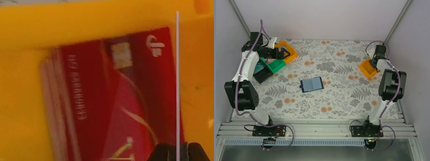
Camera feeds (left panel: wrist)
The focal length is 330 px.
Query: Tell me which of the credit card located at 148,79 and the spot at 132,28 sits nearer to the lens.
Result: The spot at 132,28.
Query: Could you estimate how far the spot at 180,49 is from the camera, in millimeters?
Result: About 143 mm.
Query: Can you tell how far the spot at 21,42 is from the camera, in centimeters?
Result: About 8.2 cm.
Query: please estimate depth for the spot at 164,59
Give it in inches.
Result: About 5.7 in.
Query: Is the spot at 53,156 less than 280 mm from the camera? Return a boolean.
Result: True
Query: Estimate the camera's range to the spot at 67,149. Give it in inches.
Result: About 5.9 in.
